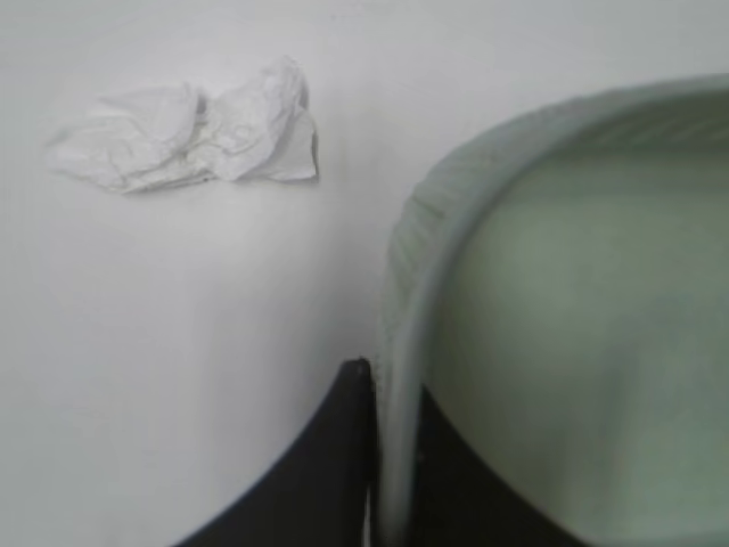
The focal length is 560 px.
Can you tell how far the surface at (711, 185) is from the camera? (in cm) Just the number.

17.2

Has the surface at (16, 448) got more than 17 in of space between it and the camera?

No

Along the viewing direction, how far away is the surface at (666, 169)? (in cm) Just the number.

17.0

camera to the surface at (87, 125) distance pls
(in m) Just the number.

0.209

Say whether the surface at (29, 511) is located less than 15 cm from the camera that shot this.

No

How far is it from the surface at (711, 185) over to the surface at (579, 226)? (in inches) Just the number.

1.7

